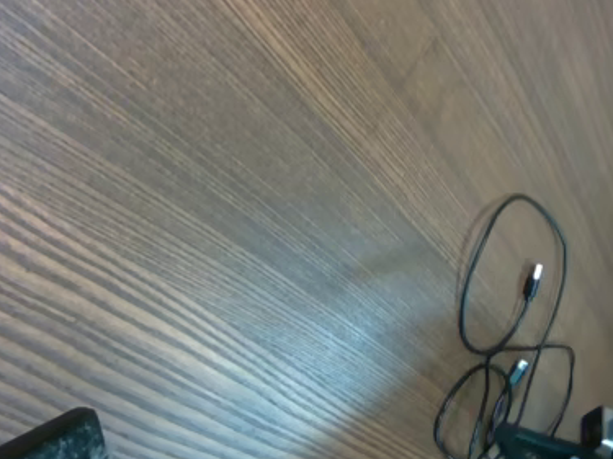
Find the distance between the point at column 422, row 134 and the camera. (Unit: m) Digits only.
0.345
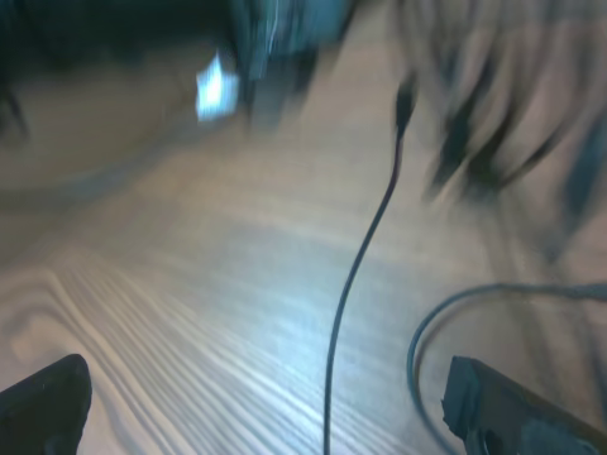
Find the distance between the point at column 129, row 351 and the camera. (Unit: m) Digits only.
0.396
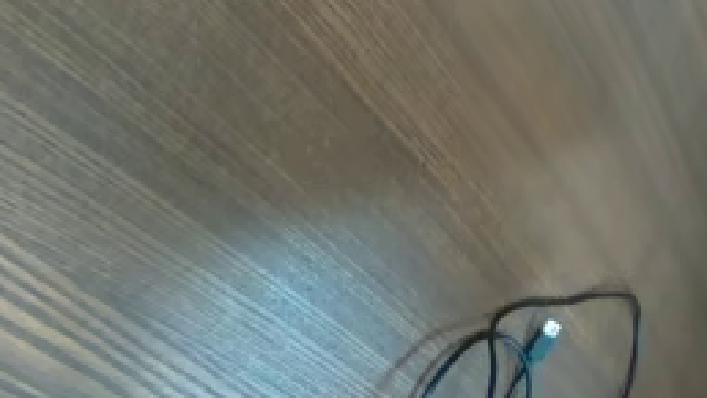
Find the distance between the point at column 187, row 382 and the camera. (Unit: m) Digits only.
0.322
